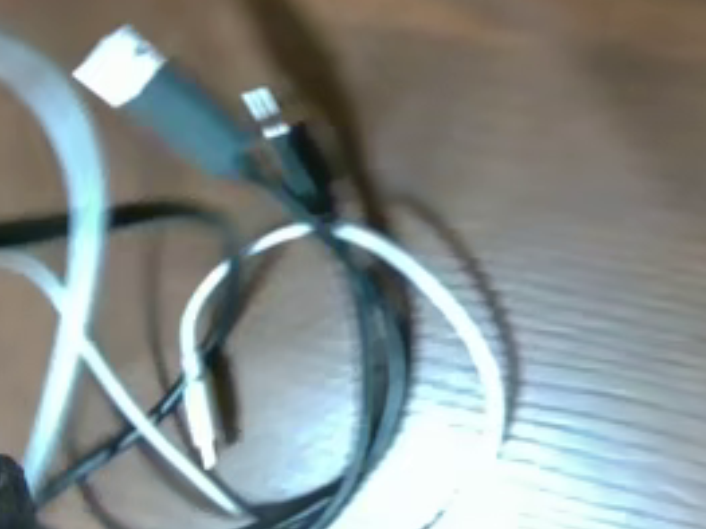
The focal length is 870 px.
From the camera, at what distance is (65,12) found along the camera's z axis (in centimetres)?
25.6

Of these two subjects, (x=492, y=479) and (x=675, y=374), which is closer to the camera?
(x=675, y=374)

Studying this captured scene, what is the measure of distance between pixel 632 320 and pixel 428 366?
5.4 centimetres

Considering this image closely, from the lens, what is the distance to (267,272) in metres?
0.241

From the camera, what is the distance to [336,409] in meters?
0.238

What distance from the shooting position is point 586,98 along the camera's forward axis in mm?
204

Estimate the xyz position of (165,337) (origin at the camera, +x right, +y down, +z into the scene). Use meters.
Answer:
(-0.052, 0.020, 0.256)

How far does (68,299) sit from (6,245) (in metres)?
0.026

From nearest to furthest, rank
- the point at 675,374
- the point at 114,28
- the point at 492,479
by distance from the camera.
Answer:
the point at 675,374, the point at 492,479, the point at 114,28

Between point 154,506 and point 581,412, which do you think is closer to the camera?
point 581,412

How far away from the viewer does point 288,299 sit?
0.786ft

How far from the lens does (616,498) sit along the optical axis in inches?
8.36

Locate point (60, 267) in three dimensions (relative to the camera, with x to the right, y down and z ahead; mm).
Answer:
(-85, 0, 266)

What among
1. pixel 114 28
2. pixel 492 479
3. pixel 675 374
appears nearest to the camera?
pixel 675 374

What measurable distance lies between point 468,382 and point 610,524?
0.162 feet

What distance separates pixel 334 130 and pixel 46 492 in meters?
0.143

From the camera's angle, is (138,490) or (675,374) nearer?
(675,374)

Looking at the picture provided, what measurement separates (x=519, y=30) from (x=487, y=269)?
60mm

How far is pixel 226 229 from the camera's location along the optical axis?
24.4 cm

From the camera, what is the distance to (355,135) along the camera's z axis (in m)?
0.227

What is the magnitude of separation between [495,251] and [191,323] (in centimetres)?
9.0

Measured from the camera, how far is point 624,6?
0.650ft

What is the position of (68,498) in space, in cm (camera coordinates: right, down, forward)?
(-8.4, 6.9, 27.4)
